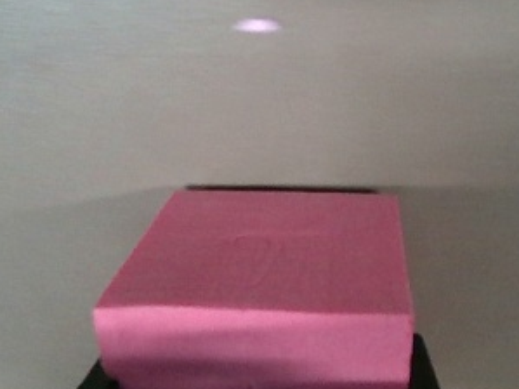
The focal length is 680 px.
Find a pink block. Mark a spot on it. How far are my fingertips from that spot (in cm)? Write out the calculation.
Where the fingertips would meet: at (268, 385), depth: about 16.4 cm
Pink block: at (254, 323), depth: about 12.4 cm
Forward = object depth - fingertip depth = 12.4 - 16.4 = -4.0 cm
Right of the fingertips: about 0.0 cm
Down from the fingertips: about -2.7 cm
Total distance = sqrt(forward^2 + right^2 + down^2) = sqrt((-4.0)^2 + 0.0^2 + (-2.7)^2) = 4.8 cm
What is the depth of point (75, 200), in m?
0.188
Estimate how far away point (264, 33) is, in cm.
17.4
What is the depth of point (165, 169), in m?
0.185
